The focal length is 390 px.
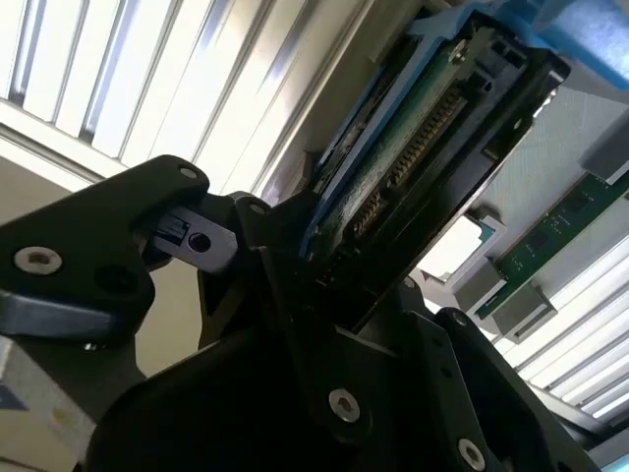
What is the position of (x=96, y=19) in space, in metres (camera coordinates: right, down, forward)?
(-0.113, -0.114, 0.199)

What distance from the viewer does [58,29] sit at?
0.663 feet

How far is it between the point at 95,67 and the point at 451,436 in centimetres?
24.1

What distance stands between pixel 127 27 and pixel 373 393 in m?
0.22

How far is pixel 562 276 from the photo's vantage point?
0.27 meters

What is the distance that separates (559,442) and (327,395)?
57 mm

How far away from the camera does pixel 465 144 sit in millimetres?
91

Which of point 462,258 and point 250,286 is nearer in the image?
point 250,286

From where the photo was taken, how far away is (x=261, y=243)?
0.11 m

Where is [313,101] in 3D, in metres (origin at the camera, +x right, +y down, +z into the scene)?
(-0.001, -0.077, 0.216)

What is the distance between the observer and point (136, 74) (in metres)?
0.21

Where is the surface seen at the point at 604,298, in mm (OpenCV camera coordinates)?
(211, 43, 280)

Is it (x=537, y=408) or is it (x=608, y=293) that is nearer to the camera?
(x=537, y=408)

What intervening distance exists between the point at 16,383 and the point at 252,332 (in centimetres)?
3.9

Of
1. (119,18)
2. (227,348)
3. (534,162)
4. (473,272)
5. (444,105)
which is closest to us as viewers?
(227,348)

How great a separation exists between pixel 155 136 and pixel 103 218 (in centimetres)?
17.1

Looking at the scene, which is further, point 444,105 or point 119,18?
point 119,18

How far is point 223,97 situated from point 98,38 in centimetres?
7.0

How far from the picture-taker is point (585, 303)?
0.928 feet

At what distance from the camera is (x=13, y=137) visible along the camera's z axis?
0.23m

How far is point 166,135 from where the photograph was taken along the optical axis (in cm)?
22.9

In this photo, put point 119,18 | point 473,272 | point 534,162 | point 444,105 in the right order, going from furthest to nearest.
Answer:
point 473,272
point 534,162
point 119,18
point 444,105

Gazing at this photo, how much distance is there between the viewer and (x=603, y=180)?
209 mm
